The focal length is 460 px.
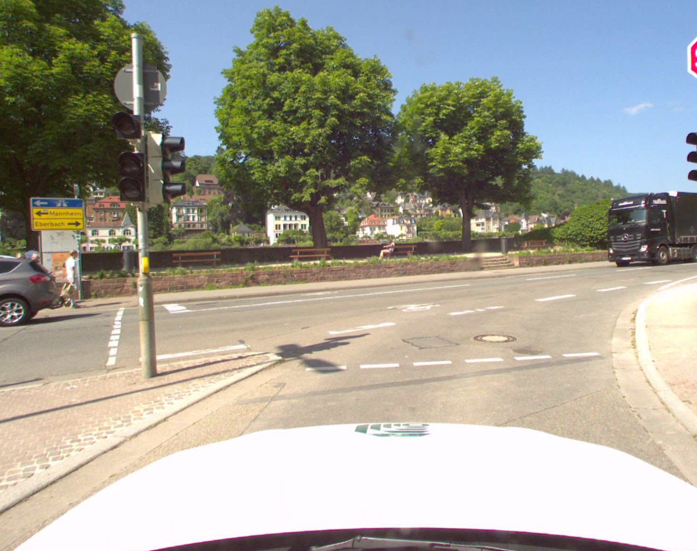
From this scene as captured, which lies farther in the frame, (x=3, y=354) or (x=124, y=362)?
(x=3, y=354)

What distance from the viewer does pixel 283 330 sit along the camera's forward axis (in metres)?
8.98

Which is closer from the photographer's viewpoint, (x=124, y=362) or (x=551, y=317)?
(x=124, y=362)

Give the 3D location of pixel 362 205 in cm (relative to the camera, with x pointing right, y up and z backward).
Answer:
(86, 395, -2565)

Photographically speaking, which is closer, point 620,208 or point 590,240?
point 620,208

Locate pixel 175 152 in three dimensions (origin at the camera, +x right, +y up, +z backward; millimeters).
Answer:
(-2122, 1524, -5795)

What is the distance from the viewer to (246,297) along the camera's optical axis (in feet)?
54.5

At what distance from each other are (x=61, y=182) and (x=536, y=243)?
1190 inches

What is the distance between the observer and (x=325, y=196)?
2843cm

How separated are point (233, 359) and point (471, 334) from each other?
3922mm

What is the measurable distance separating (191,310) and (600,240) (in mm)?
28649

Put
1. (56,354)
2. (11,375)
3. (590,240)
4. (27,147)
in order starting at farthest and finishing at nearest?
1. (590,240)
2. (27,147)
3. (56,354)
4. (11,375)

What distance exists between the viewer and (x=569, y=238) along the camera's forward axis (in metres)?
32.0

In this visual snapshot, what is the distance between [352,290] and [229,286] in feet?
17.2

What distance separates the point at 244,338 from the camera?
8421 mm

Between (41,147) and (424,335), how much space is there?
17.4m

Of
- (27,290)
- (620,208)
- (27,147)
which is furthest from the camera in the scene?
(620,208)

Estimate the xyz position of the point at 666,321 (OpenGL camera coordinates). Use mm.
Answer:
(5286, -757, -7190)

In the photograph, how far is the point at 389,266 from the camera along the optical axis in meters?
22.5

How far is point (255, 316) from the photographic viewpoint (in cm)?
1076

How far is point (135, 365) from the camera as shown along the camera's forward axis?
6.77 meters

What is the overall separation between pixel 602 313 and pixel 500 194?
25.7m

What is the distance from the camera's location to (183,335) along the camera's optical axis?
877 centimetres
